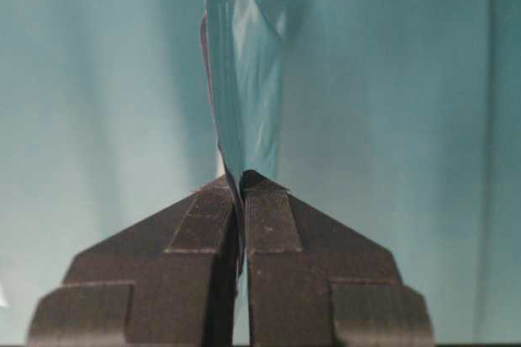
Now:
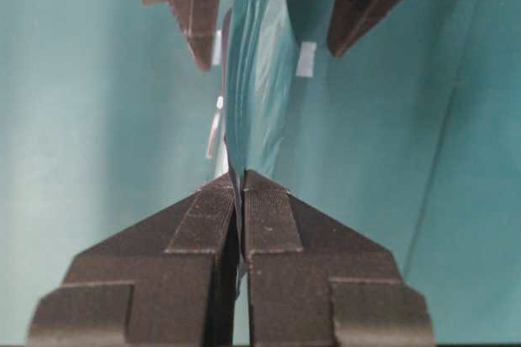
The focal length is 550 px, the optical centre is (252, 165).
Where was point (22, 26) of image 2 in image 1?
[89, 5]
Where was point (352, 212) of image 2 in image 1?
[419, 116]
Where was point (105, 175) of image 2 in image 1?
[183, 122]
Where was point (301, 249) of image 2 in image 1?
on the gripper
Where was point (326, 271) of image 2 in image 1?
on the gripper
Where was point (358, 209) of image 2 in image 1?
[425, 112]
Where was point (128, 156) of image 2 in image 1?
[199, 101]
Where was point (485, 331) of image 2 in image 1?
out of view
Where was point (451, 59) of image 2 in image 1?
out of view
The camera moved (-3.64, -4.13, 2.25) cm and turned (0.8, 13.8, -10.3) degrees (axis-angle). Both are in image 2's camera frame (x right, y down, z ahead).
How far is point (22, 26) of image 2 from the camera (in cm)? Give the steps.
Same point in image 1: (89, 5)
Lens distortion: small
Corrected for the turn = (89, 5) rotated by (-0.8, -13.8, 10.3) degrees = (-32, -44)
Disparity in y = -44 - 26 = -70 px
Pixels from centre = -44 - 165 = -209 px
Depth = (focal length * move down - pixels from centre * move ahead) / disparity = (550 * (-4.13) - (-209) * 2.25) / (-70) = (-2271.5 - (-470.25)) / (-70) = -1801.25 / (-70) = 25.7 cm
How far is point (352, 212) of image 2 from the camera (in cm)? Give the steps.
Same point in image 1: (419, 116)
Lens distortion: small
Corrected for the turn = (419, 116) rotated by (-0.8, -13.8, 10.3) degrees = (287, 143)
Disparity in y = 143 - 212 = -69 px
Pixels from centre = 143 - 165 = -22 px
Depth = (focal length * move down - pixels from centre * move ahead) / disparity = (550 * (-4.13) - (-22) * 2.25) / (-69) = (-2271.5 - (-49.5)) / (-69) = -2222 / (-69) = 32.2 cm
